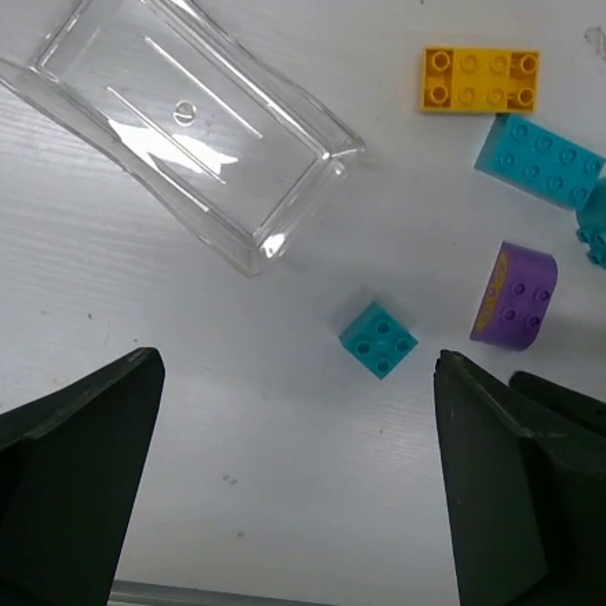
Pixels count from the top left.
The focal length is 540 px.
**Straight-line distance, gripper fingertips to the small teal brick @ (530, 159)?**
21.5 centimetres

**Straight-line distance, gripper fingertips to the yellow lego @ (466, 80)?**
20.6 centimetres

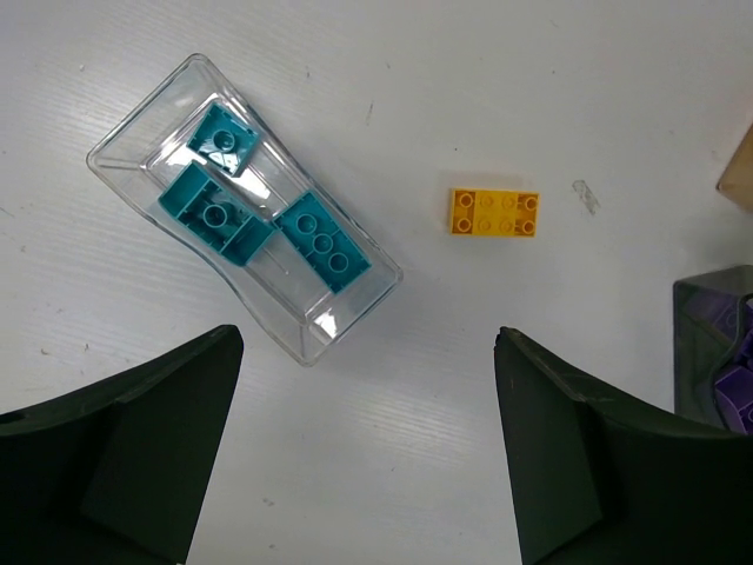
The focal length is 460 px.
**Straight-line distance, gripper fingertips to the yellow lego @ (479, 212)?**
19.4 centimetres

